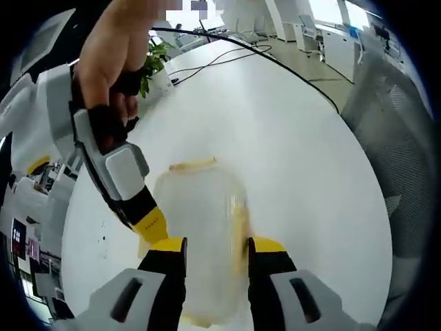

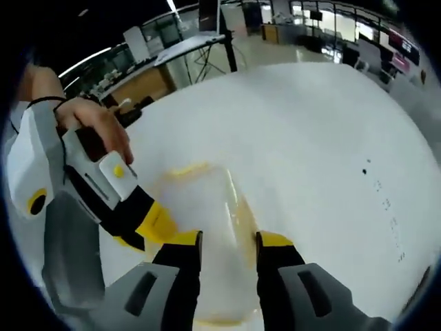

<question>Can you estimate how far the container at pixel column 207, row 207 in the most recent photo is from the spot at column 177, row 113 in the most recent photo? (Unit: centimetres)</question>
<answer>28.4 centimeters.</answer>
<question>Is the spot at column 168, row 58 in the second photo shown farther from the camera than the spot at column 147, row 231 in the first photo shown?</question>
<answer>Yes.</answer>
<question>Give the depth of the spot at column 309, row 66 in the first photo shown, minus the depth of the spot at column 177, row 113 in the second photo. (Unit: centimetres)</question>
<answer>125.4 centimeters.</answer>
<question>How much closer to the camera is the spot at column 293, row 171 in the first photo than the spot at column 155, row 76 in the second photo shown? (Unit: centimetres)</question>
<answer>118.3 centimeters.</answer>
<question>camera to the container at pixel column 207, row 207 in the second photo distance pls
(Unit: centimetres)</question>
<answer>21.5 centimeters.</answer>
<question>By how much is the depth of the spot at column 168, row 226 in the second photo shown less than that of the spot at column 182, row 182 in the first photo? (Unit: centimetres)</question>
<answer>15.0 centimeters.</answer>
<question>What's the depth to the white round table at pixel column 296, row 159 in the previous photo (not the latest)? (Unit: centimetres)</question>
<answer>20.3 centimeters.</answer>
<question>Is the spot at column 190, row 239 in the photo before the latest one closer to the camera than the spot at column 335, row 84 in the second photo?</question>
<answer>Yes.</answer>
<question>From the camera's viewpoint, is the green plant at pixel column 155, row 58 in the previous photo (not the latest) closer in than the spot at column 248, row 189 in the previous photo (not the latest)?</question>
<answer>No.</answer>
